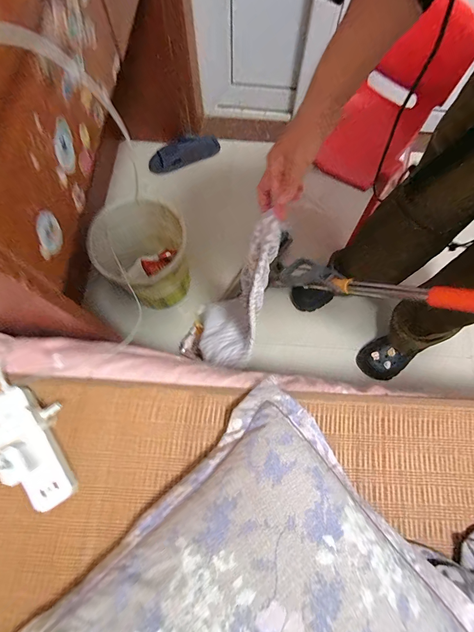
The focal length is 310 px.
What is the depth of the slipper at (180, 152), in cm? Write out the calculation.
Edges: (148, 166), (218, 140)
Real span across the view ~ 28.8 cm
Apparent span = sqrt((218 - 148)**2 + (166 - 140)**2) = 75 px
Distance = focal length * real span / apparent span = 310 * 28.8 / 75 = 119.0 cm
